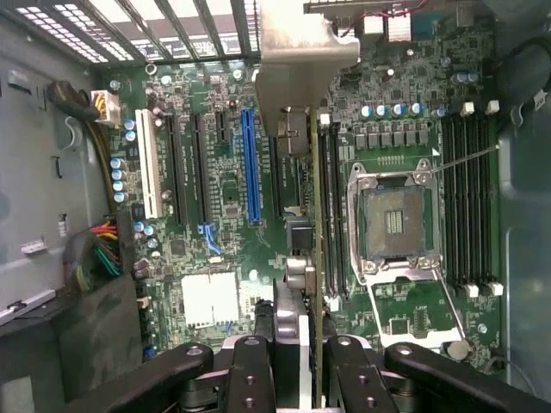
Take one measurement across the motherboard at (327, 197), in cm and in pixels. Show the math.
True span ≈ 31.6 cm
Edges: (120, 204), (497, 193)
Span in the image = √((497 − 120)² + (204 − 193)²) = 377 px
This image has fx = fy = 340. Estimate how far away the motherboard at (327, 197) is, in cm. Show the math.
Depth = focal length × true span / span in the image = 340 × 31.6 / 377 = 28.5 cm
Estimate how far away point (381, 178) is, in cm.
28.0
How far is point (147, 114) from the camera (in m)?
0.262
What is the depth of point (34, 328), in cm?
16.3
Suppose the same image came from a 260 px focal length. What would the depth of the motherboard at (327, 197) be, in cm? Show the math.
Depth = focal length × true span / span in the image = 260 × 31.6 / 377 = 21.8 cm
